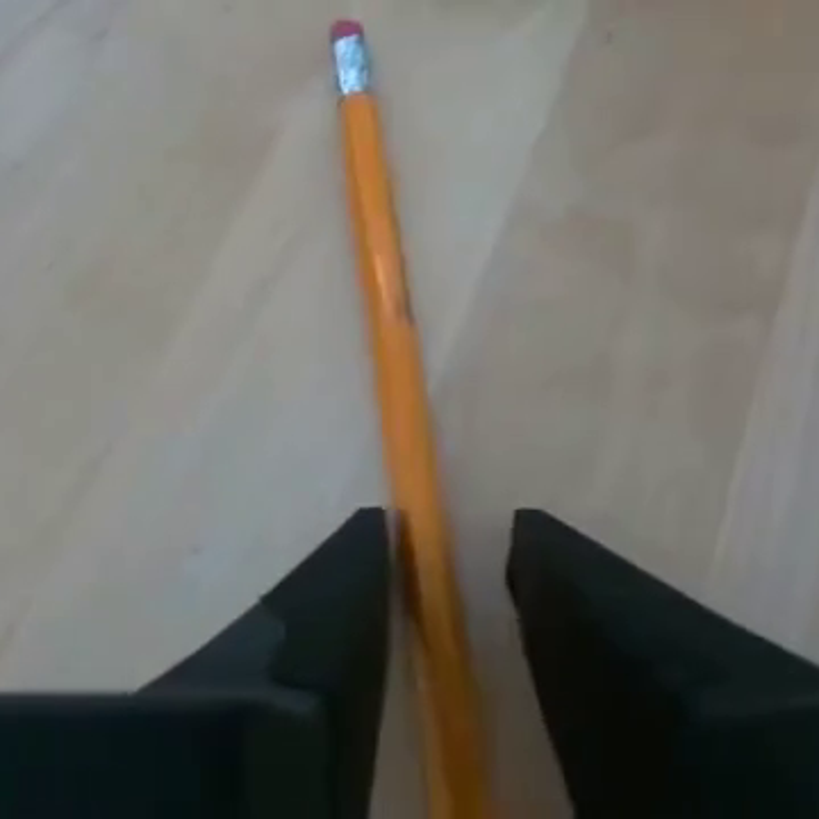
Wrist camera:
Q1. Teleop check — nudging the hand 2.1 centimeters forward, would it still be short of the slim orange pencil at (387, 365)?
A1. No.

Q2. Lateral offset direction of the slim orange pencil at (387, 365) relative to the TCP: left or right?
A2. left

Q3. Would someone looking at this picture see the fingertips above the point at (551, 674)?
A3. Yes.

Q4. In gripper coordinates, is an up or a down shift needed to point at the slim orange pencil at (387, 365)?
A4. Up.

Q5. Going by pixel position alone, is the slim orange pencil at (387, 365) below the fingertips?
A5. No.

